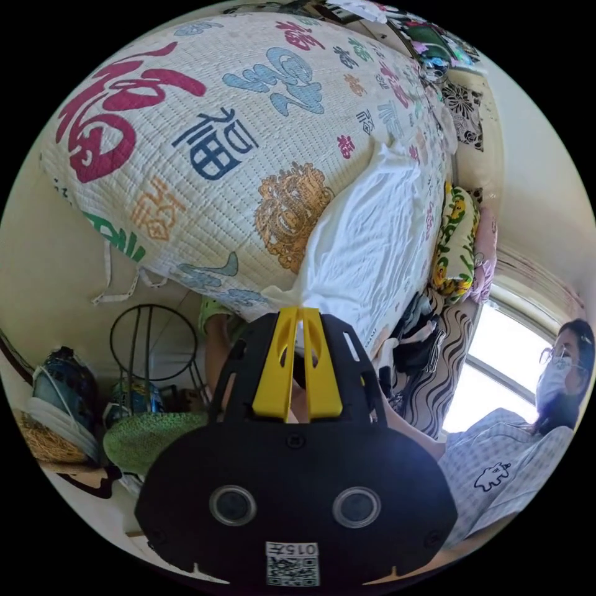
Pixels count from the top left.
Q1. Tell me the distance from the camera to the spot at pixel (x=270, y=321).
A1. About 10.4 cm

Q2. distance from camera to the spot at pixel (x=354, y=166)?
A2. About 22.4 cm

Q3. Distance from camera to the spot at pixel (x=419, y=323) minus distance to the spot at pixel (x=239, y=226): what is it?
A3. About 62.3 cm

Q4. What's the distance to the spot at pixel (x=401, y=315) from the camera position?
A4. About 72.6 cm

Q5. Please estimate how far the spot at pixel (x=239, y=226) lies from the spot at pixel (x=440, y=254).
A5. About 122.7 cm

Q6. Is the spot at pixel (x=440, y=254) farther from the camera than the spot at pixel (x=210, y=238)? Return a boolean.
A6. True

